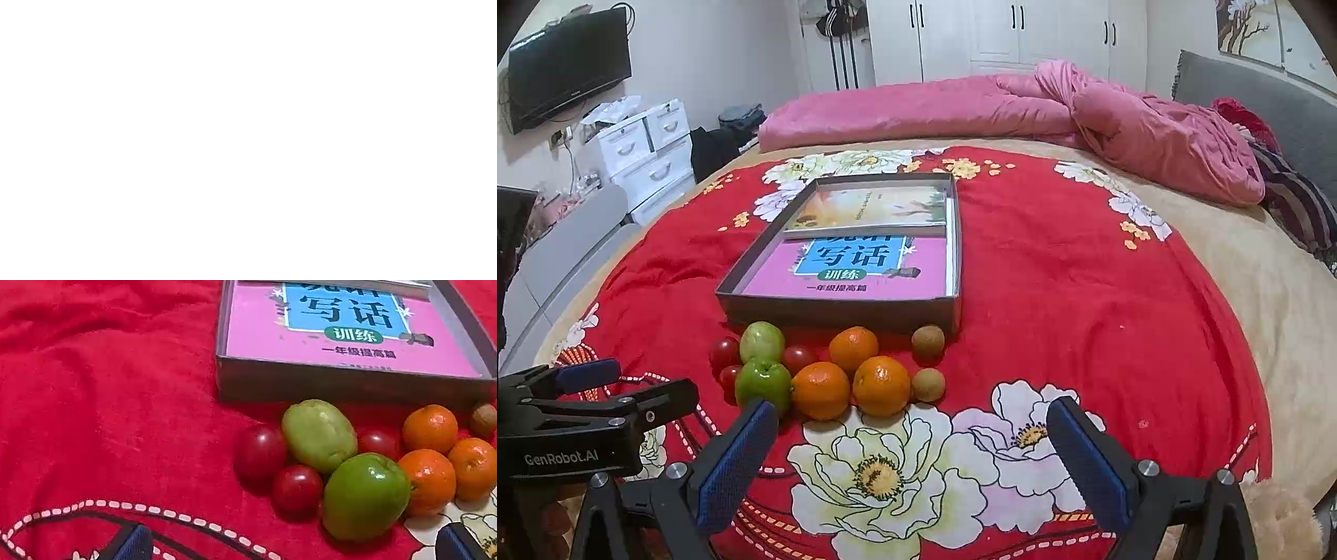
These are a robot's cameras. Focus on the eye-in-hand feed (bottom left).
Operator: What depth would a depth sensor at the camera report for the green apple located at (364, 504) (meters)?
Robot: The camera is 0.170 metres from the green apple located at (364, 504).
Operator: What depth would a depth sensor at the camera report for the red floral blanket located at (54, 391) (meters)?
Robot: The camera is 0.208 metres from the red floral blanket located at (54, 391).
Operator: What depth would a depth sensor at the camera report for the pink book located at (350, 335) (meters)?
Robot: The camera is 0.280 metres from the pink book located at (350, 335).
Operator: What depth would a depth sensor at the camera report for the shallow grey box located at (355, 383) (meters)?
Robot: The camera is 0.223 metres from the shallow grey box located at (355, 383).
Operator: What depth would a depth sensor at the camera report for the paler green fruit located at (318, 436) (meters)?
Robot: The camera is 0.197 metres from the paler green fruit located at (318, 436).
Operator: In this image, is the green apple located at (364, 504) narrower than 0.06 metres? Write 1 for yes and 0 for no.
Robot: 1
Operator: The pink book located at (350, 335) and the green apple located at (364, 504): distance (meters)?
Robot: roughly 0.160 metres
